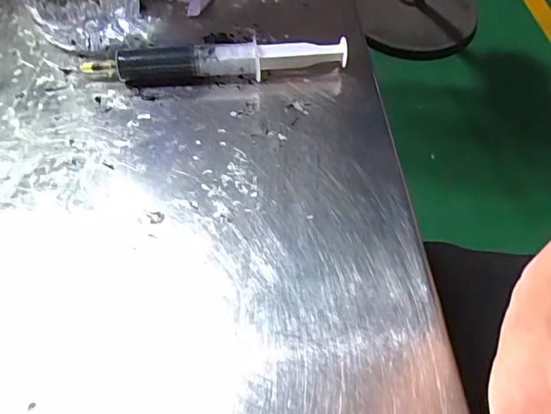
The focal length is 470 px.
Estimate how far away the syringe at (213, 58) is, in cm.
26.1
